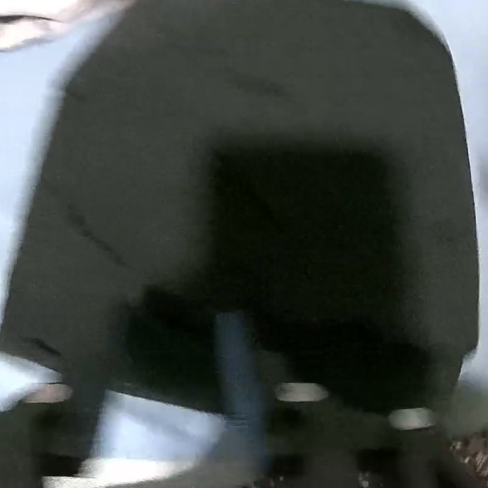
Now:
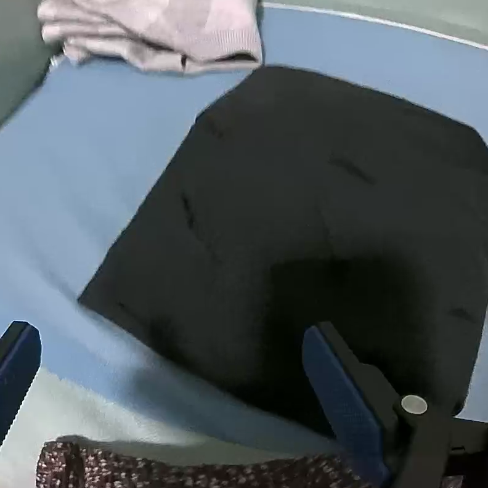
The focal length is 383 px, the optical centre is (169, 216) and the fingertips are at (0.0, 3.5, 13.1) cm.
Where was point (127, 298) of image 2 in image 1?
[42, 333]
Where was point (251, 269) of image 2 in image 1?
[161, 258]
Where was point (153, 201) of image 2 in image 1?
[37, 209]
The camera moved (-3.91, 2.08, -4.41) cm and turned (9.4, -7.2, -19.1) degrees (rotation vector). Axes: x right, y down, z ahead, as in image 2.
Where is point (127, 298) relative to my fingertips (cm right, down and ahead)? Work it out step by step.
In image 1: (42, 333)
Lens distortion: too large to triangulate
Depth by eye ~ 22.4 cm
Right of the camera = (x - centre x) * depth / focal length = (127 - 169) * 22.4 / 383 = -2.5 cm
Down from the camera = (y - centre y) * depth / focal length = (298 - 216) * 22.4 / 383 = 4.8 cm
Offset = (right, down, depth) - fingertips = (-2.5, 4.8, 22.4) - (0.0, 3.5, 13.1) = (-2.5, 1.3, 9.3) cm
Between the fingers? no
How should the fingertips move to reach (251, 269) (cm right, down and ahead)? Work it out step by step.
In image 1: (161, 258)
Lens distortion: small
With the camera's turn undone = (161, 258) rotated by (-9.4, 7.2, 19.1) degrees = (185, 325)
Parallax in x = 185 - 251 = -66 px
Pixels from centre = 185 - 169 = 16 px
Depth = (focal length * move right - pixels from centre * move ahead) / parallax = (383 * (-3.91) - 16 * (-4.41)) / (-66) = (-1497.53 - (-70.56)) / (-66) = -1426.97 / (-66) = 21.6 cm
Right of the camera ~ 4.8 cm
Down from the camera ~ 3.1 cm
Offset = (right, down, depth) - fingertips = (4.8, 3.1, 21.6) - (0.0, 3.5, 13.1) = (4.8, -0.4, 8.5) cm
Between the fingers? no
